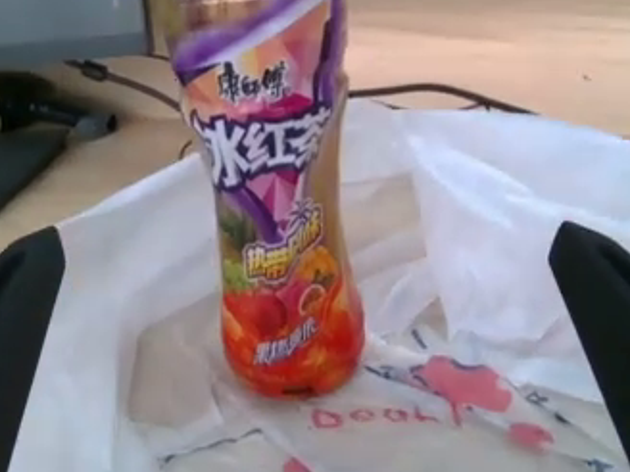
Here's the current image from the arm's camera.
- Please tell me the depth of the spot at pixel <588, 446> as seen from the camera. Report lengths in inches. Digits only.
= 9.1
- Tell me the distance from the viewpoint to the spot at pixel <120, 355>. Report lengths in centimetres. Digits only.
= 27.0
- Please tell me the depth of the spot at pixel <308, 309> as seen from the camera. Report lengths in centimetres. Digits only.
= 24.6
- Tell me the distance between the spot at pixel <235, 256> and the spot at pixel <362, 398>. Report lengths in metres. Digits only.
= 0.081
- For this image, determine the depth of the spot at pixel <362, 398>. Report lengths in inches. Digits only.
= 10.2
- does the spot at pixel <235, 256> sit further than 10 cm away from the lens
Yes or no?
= Yes
